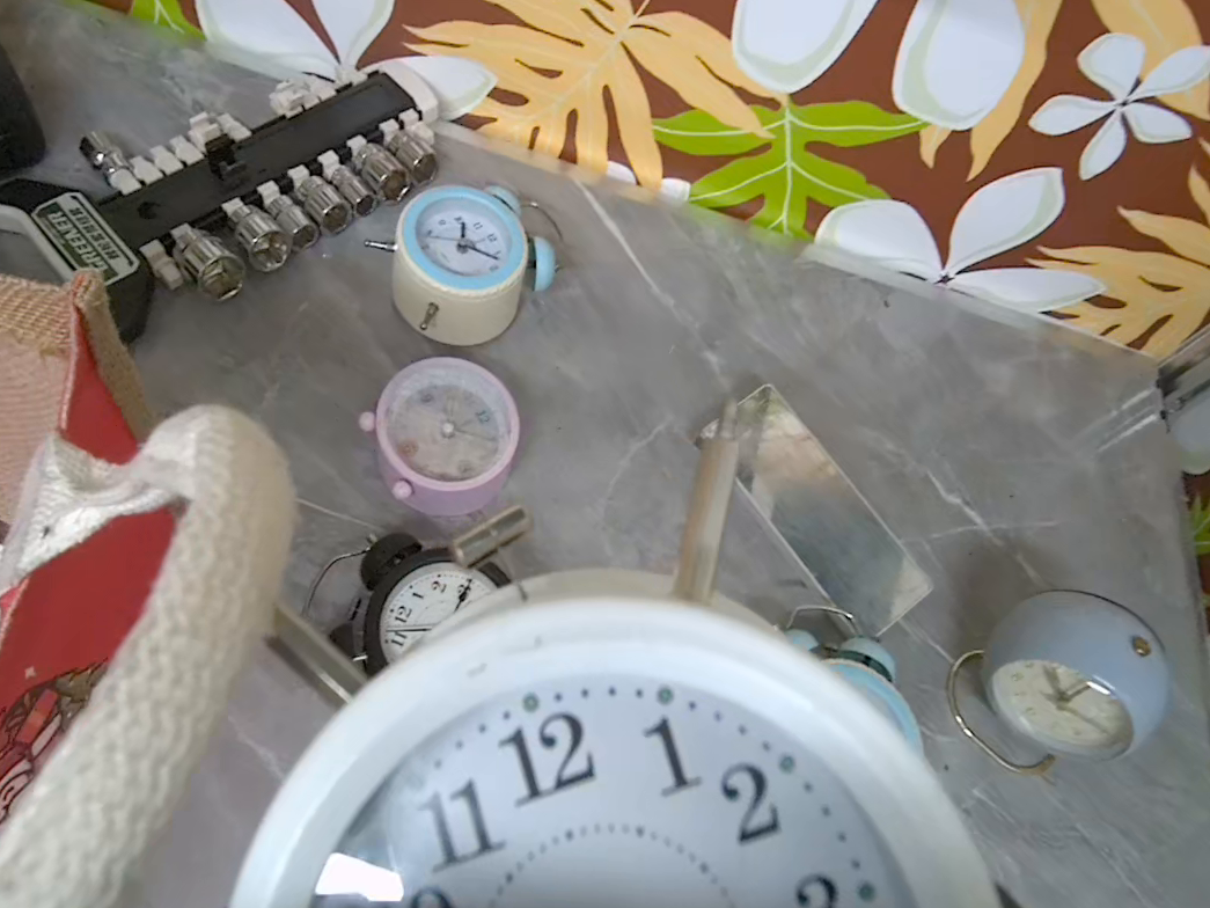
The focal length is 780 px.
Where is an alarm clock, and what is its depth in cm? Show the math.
Pixel: (1076, 657)
Endpoints: (1040, 593), (1073, 755)
Span in pixels = sqrt((1073 - 1040)^2 + (755 - 593)^2) = 165 px
Real span ≈ 9.0 cm
Depth = focal length * real span / span in pixels = 780 * 9.0 / 165 = 42.5 cm
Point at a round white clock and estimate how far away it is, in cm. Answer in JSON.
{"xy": [536, 884], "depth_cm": 7.7}
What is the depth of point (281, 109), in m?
0.55
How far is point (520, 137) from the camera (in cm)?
62.3
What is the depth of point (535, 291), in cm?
54.6
